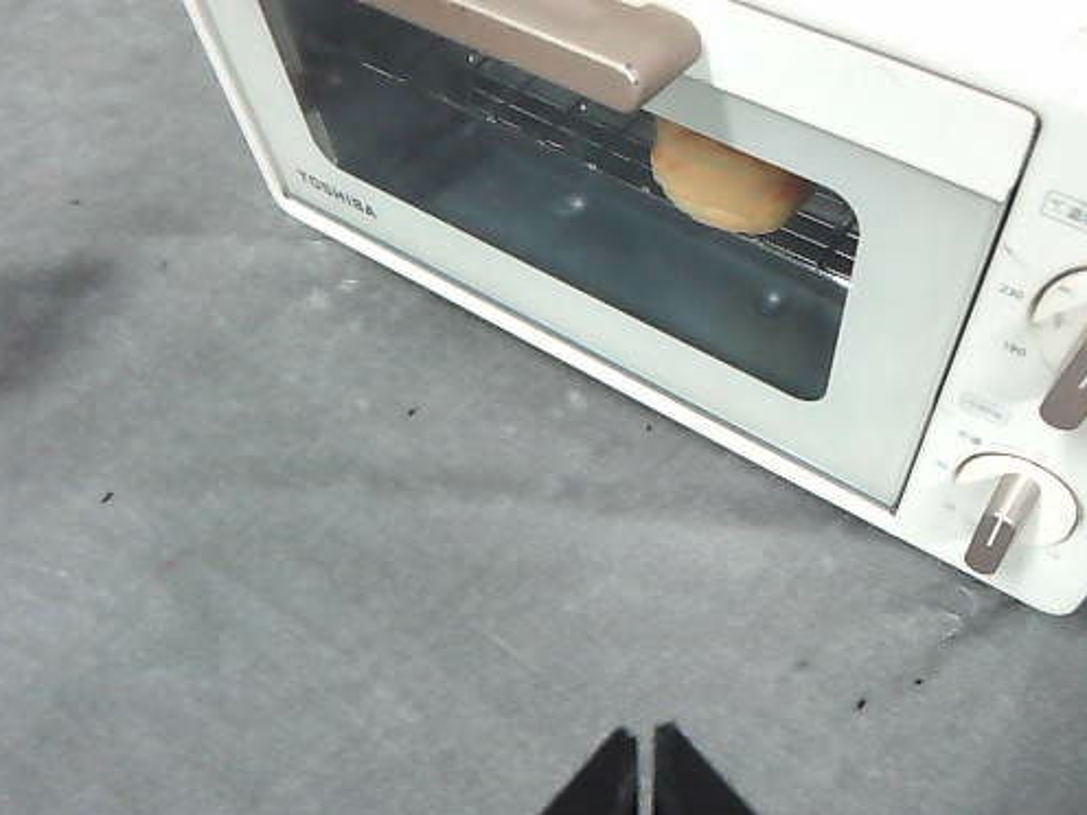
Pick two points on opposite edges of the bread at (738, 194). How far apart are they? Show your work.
Real size ≈ 4.9 cm
Opposite edges: (652, 158), (789, 216)
Size in the image = √((789 − 652)² + (216 − 158)²) = 149 px
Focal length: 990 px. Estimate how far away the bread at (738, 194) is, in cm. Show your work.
Distance from the camera = focal length × real size ÷ size in the image = 990 × 4.9 ÷ 149 = 32.6 cm
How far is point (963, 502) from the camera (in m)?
0.309
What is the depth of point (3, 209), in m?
0.477
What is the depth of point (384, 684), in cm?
35.3
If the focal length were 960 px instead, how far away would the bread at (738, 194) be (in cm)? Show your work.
Distance from the camera = focal length × real size ÷ size in the image = 960 × 4.9 ÷ 149 = 31.6 cm
